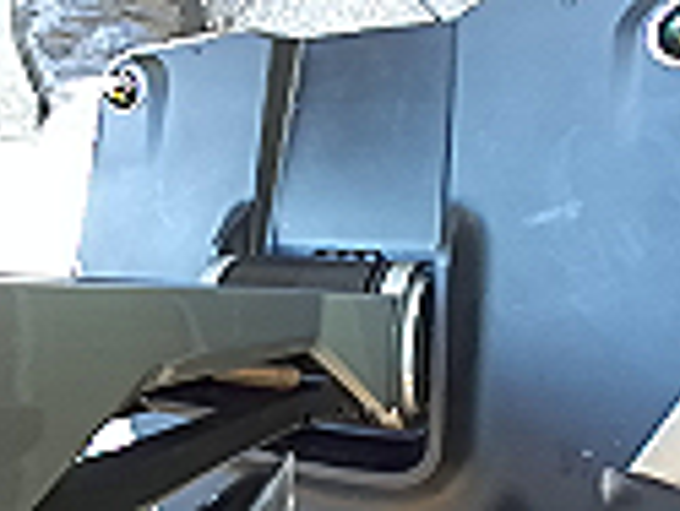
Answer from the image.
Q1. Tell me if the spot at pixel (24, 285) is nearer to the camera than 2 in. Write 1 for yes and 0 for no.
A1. 0

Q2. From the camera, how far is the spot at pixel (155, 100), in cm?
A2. Approx. 55.6 cm

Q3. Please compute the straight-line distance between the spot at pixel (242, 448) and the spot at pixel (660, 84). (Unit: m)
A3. Approx. 0.390 m

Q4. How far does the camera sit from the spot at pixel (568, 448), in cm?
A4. Approx. 34.9 cm

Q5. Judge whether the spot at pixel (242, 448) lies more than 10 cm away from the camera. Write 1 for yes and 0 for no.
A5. 1

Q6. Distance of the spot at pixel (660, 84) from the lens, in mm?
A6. Approx. 361 mm

